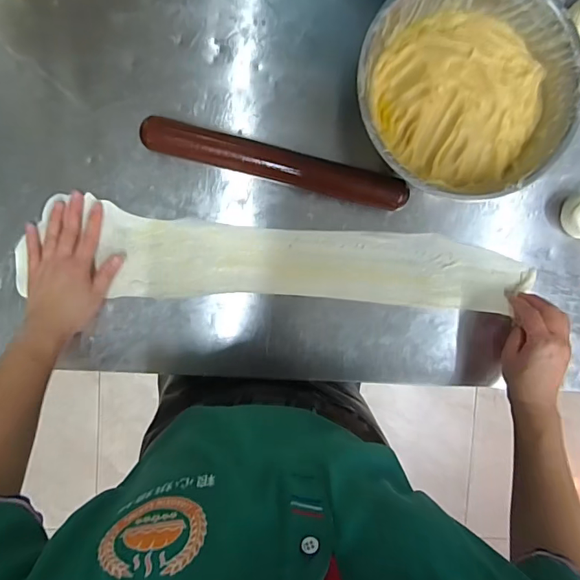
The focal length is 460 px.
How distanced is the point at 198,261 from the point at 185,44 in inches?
10.44

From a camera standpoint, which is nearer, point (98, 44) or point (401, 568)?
point (401, 568)

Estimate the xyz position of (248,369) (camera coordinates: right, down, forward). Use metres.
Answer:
(-0.055, 0.104, 0.592)

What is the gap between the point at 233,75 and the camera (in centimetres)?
58.0

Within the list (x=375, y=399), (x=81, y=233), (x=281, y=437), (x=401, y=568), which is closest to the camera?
(x=401, y=568)

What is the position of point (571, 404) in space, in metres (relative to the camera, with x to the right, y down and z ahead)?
(0.962, 0.391, 1.555)

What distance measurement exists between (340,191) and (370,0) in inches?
8.82

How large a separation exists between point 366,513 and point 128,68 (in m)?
0.557

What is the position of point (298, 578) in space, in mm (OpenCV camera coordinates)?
(4, 148, 227)

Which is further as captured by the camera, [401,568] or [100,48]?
[100,48]

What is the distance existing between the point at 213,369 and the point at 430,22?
1.644 feet

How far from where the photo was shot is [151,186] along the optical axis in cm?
57.1

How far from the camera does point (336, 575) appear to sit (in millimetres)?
239

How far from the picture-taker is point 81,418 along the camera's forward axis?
1.543 m

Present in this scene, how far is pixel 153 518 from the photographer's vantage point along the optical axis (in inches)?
9.57

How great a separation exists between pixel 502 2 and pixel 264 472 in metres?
0.576

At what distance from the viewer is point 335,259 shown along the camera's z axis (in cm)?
58.2

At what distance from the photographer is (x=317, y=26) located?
0.577 m

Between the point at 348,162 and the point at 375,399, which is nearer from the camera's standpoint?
the point at 348,162

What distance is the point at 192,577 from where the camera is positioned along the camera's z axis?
0.214 metres

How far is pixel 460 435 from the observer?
1.486 m

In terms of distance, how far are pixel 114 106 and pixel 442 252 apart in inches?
17.63

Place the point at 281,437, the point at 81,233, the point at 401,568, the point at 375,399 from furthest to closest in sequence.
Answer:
the point at 375,399 → the point at 81,233 → the point at 281,437 → the point at 401,568
